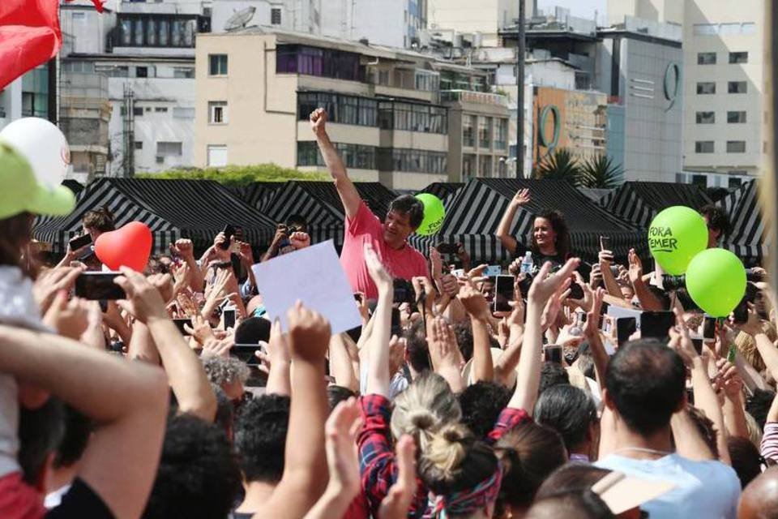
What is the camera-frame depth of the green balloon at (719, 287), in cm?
843.0
